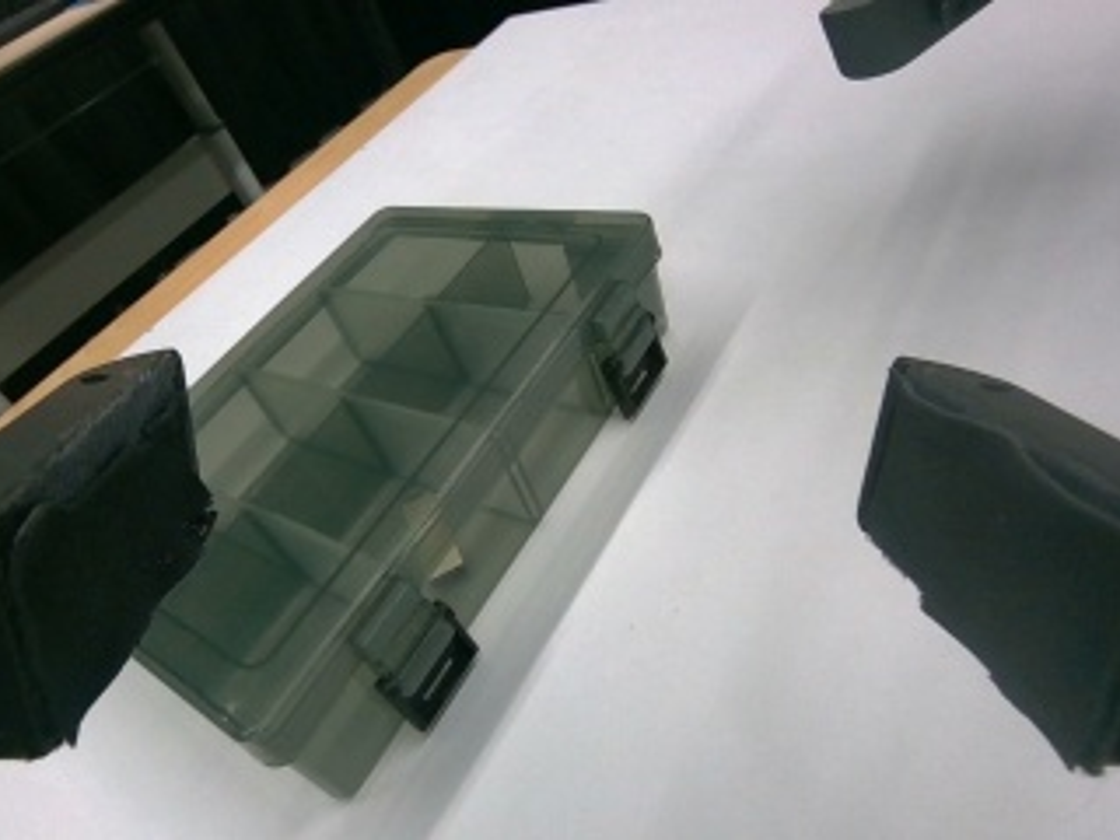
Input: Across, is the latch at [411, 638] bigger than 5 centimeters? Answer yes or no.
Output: no
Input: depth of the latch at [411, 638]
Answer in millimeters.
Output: 186 millimeters
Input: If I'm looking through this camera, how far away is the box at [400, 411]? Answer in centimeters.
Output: 23 centimeters
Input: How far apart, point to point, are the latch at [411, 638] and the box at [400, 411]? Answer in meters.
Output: 0.07 meters
